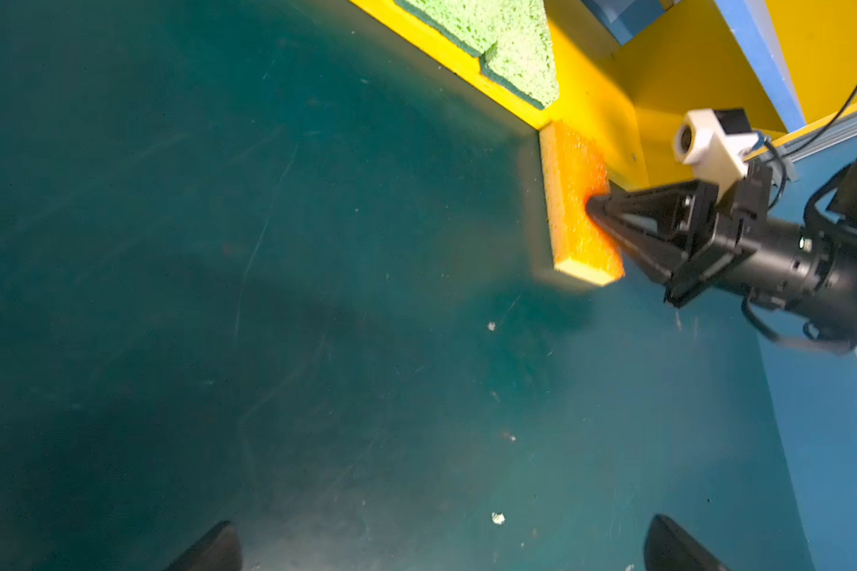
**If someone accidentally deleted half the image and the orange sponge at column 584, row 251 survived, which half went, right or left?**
left

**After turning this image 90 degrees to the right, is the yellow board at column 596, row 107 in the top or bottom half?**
bottom

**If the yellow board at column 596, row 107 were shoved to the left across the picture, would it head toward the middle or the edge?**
the middle

